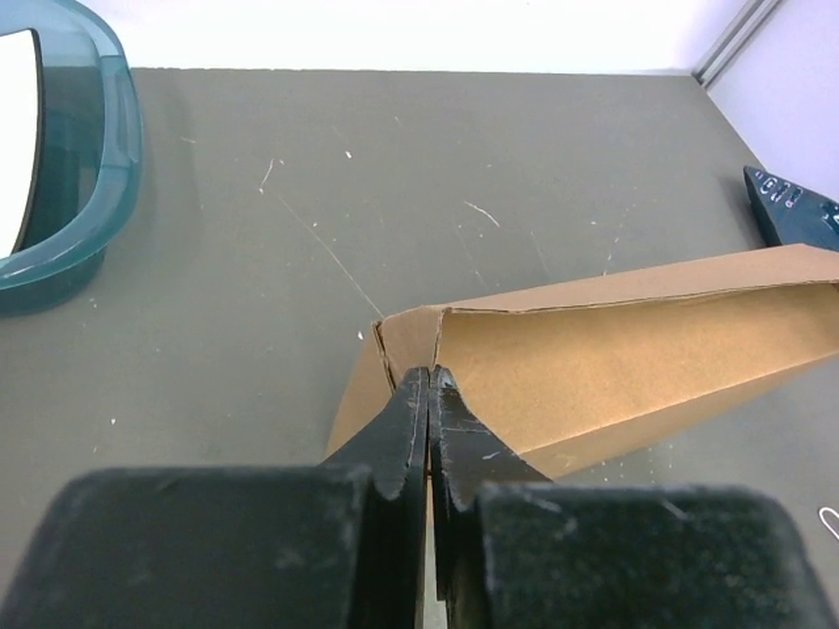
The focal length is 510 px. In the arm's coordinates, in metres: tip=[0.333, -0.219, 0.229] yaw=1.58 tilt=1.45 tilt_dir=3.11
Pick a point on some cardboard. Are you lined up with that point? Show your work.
Cardboard: pixel (584, 372)
Going straight down, the gripper lands at: (338, 521)
Error right in the image ≈ 0.068 m
Error up in the image ≈ 0.023 m
Image right, in the arm's axes = (cos(yaw), sin(yaw)) = (cos(1.58), sin(1.58)) = (-0.009, 1.000)
Image up, in the arm's axes = (-sin(yaw), cos(yaw)) = (-1.000, -0.009)
Move = error right × image right + error up × image up = 0.068 × (-0.009, 1.000) + 0.023 × (-1.000, -0.009) = (-0.024, 0.068) m
Goal = tip + move = (0.333, -0.219) + (-0.024, 0.068) = (0.309, -0.151) m
Length of the move = √((-0.024)² + 0.068²) = 0.072 m
Lined up (within 0.02 m)? 0.072 ≥ 0.02, so no
